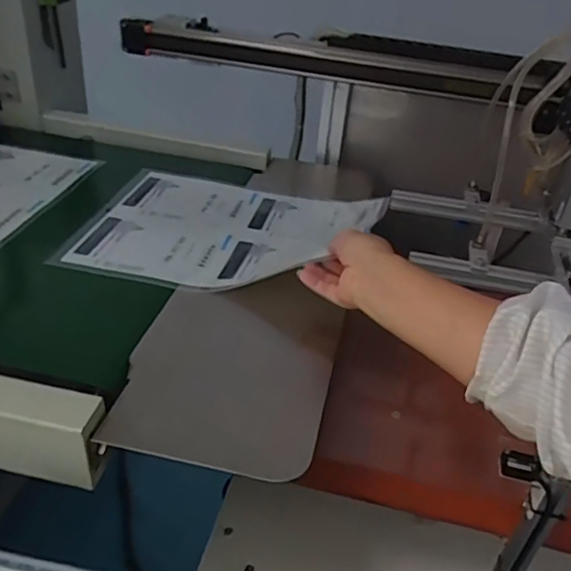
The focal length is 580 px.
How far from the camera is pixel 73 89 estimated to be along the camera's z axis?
1135 mm

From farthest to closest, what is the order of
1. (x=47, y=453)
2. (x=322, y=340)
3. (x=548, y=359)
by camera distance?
(x=322, y=340)
(x=47, y=453)
(x=548, y=359)

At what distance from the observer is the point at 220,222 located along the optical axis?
2.662 ft

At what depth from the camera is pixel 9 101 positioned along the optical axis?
40.80 inches

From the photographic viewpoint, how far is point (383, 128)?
1.03m

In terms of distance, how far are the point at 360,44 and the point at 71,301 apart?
91.6 centimetres

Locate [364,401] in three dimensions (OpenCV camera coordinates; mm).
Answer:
(129, 191, 946)

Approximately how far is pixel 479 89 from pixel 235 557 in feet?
2.44

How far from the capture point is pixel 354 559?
0.73 m

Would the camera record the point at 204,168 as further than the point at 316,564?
Yes

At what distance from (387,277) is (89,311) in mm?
1122

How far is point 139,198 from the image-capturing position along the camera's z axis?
860 millimetres

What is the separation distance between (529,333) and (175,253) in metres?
0.45

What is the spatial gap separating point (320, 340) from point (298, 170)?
0.43m

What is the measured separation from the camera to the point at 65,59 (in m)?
1.10

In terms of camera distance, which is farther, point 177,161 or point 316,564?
point 177,161

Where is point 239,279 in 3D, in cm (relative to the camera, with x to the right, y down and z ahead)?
(-5.3, -0.7, 67.2)

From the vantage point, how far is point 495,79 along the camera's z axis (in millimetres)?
864

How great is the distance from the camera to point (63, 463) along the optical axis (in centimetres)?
49.1

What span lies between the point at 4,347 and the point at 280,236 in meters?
0.92

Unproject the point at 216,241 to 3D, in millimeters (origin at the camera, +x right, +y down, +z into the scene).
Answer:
(-91, -58, 759)

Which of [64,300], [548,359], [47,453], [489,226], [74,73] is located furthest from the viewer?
[64,300]

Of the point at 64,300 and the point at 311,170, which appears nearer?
the point at 311,170
